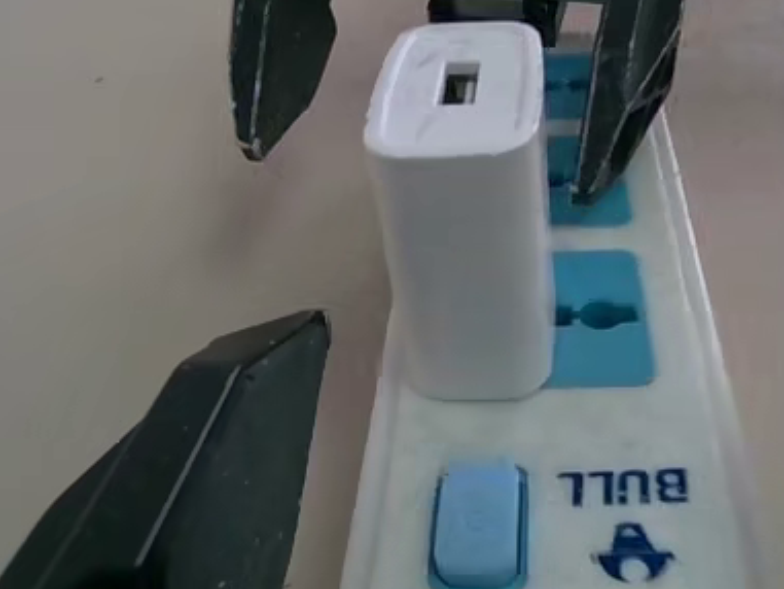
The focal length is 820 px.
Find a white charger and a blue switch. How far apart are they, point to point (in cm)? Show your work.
White charger: at (457, 132), depth ≈ 10.7 cm
Blue switch: at (480, 515), depth ≈ 11.7 cm
Difference in the image plane ≈ 5.3 cm
Depth difference = 11.7 - 10.7 = 1.0 cm
Total distance = sqrt(difference in the image plane^2 + depth difference^2) = sqrt(5.3^2 + 1.0^2) = 5.4 cm
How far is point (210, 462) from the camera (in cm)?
6.7
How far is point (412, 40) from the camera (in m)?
0.126
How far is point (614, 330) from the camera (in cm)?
14.5
